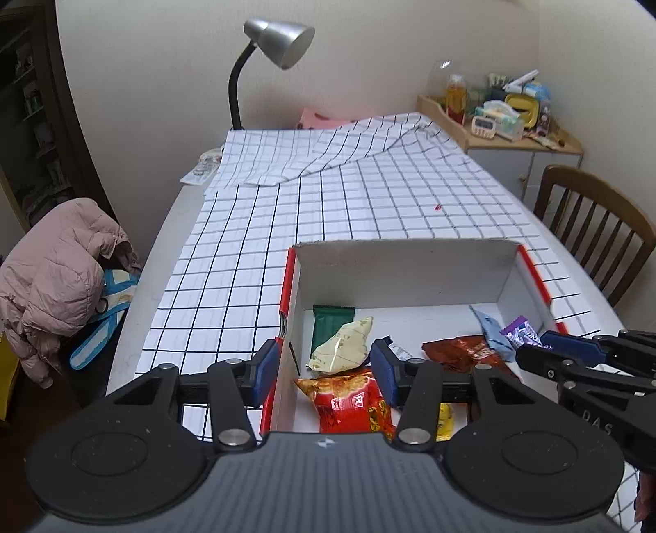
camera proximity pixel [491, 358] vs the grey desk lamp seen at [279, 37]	pixel [491, 358]
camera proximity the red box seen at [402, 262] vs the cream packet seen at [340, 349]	cream packet
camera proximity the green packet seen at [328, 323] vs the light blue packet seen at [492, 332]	light blue packet
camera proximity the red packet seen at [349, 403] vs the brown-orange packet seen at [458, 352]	red packet
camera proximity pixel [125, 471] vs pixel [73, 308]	pixel [125, 471]
